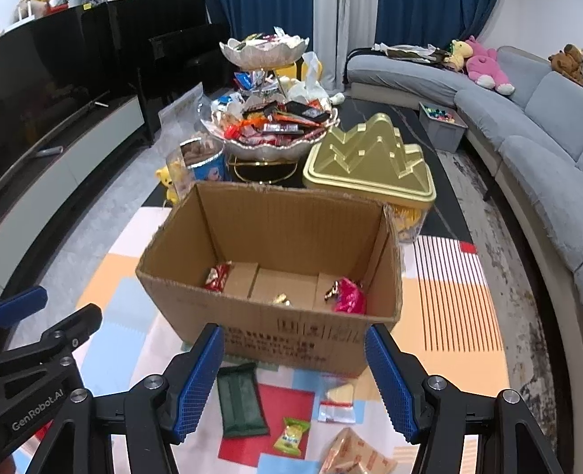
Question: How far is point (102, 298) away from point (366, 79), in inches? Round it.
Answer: Roughly 74 in

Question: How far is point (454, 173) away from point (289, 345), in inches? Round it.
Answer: Roughly 60 in

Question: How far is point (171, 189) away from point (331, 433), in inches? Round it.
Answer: Roughly 20 in

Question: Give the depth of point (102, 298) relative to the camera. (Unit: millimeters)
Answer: Roughly 383 mm

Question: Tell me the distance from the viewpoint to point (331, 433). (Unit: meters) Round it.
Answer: Roughly 0.25 m

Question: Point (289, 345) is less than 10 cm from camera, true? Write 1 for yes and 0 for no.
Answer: 0

